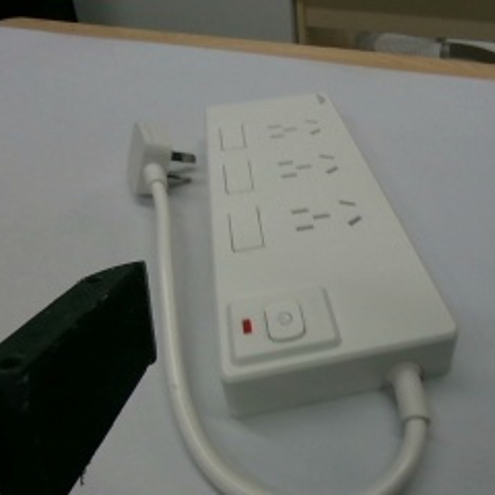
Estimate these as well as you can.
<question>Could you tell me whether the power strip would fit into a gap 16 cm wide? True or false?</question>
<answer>True</answer>
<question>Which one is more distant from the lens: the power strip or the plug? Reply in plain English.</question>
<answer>The plug is further away.</answer>
